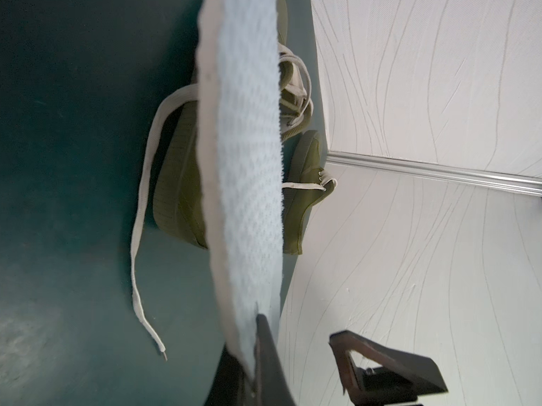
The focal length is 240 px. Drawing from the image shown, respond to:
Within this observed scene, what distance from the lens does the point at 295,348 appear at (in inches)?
27.79

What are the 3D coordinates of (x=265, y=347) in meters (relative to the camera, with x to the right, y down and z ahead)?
(-0.002, 0.045, 0.079)

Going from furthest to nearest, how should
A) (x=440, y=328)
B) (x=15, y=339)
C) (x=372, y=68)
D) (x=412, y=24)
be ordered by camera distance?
(x=440, y=328)
(x=372, y=68)
(x=412, y=24)
(x=15, y=339)

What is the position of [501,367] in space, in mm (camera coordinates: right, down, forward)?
(515, 347, 597)

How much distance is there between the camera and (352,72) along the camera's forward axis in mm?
573

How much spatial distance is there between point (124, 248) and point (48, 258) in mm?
49

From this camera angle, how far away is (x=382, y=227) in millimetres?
764

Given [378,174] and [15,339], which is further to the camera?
[378,174]

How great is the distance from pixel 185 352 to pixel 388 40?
617 mm

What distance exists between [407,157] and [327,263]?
1.295 feet

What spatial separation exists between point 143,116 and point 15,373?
0.168 meters

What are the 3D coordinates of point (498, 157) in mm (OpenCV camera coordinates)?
(593, -113, 688)

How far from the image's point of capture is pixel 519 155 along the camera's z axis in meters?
0.665

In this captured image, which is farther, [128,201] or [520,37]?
[520,37]

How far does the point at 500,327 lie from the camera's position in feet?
2.038

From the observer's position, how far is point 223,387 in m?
0.064

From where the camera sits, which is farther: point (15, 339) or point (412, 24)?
point (412, 24)

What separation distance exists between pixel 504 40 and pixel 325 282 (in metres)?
0.620

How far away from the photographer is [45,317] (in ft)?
0.430

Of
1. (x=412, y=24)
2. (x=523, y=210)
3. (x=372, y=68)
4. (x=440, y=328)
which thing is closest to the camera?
(x=412, y=24)

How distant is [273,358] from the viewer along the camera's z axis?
0.247ft

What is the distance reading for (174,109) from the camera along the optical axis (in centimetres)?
18.7

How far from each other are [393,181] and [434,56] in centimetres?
37.5
